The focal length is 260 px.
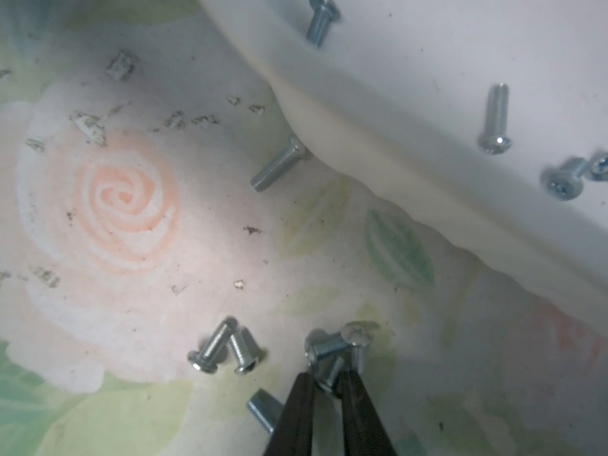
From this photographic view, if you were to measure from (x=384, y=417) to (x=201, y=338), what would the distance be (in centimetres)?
7.6

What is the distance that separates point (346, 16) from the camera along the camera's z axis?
10.0 centimetres

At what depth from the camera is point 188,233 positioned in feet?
0.329

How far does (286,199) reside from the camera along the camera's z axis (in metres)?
0.100

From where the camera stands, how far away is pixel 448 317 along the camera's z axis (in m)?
0.096

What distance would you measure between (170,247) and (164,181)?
2.4cm

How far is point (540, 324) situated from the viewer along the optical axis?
9.5 centimetres

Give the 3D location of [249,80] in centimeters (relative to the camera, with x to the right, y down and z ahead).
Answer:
(-2.1, -5.3, 10.2)

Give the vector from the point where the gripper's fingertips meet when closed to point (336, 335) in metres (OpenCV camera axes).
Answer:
(0.006, -0.015, 0.003)

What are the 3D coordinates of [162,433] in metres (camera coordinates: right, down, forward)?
(-0.053, 0.072, 0.098)

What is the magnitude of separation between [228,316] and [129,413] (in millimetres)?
50

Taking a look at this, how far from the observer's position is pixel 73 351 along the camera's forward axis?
0.328ft

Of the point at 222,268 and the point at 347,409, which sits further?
the point at 222,268

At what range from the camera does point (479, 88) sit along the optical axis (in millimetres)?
97

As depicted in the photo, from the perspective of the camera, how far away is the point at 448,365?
95mm

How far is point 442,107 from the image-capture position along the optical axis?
0.097m

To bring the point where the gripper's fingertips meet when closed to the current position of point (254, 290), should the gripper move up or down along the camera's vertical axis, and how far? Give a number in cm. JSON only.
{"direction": "up", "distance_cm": 3.1}

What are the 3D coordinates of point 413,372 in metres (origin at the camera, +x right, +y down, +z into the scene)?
(0.042, 0.052, 0.096)

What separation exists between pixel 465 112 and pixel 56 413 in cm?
18.7

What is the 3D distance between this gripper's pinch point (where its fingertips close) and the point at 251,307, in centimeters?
3.6

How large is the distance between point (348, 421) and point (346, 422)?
0.011 m

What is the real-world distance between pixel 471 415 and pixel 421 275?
55mm

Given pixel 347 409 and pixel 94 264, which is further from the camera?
pixel 94 264

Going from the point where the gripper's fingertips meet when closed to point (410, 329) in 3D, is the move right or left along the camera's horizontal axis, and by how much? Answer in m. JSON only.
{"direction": "right", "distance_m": 0.035}

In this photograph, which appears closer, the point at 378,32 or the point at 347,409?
the point at 347,409
